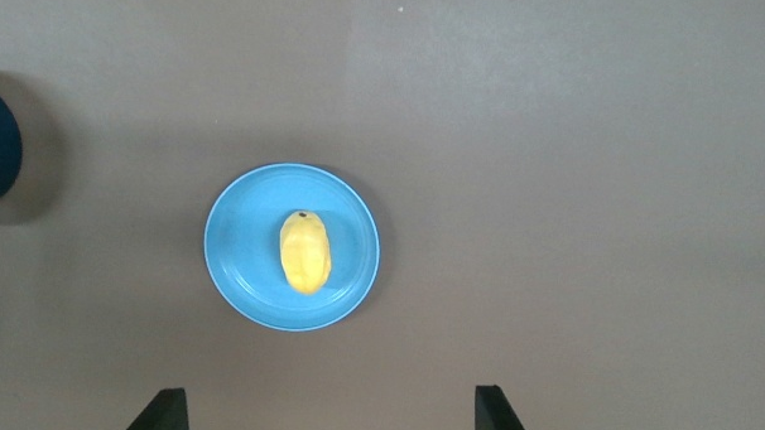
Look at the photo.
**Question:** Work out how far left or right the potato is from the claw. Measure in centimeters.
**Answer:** 5cm left

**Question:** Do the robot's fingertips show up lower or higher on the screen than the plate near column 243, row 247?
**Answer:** lower

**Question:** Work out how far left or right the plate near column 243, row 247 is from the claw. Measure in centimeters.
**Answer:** 12cm left

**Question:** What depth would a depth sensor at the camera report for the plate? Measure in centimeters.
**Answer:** 56cm

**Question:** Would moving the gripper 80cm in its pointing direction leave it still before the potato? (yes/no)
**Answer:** no

